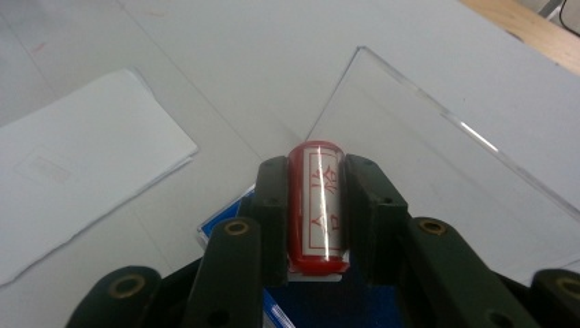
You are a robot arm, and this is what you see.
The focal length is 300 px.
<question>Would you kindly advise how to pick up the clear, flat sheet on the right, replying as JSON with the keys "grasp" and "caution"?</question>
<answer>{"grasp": "Lift one edge gently and pinch it from both faces", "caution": "Its surface is see-through and shiny, so locate the edges carefully and avoid scratching it"}</answer>
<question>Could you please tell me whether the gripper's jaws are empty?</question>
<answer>No, the jaws are holding a red cylindrical object.</answer>
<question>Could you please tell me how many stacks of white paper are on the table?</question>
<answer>One stack</answer>
<question>Estimate how far from the lens the red stamp seen at (315, 205) is. Reply in plain English.</question>
<answer>9.4 cm or so.</answer>
<question>Need depth of pixel (242, 55) from the camera. Reply in plain English.</question>
<answer>It's roughly 27.0 cm from the lens.</answer>
<question>Please determine how far apart pixel (443, 52) and the red stamp seen at (315, 205) are. Reply in plain English.</question>
<answer>The distance is about 27.4 cm.</answer>
<question>Tell me the distance between the camera and pixel (181, 37). Reply in plain English.</question>
<answer>The depth is 27.4 cm.</answer>
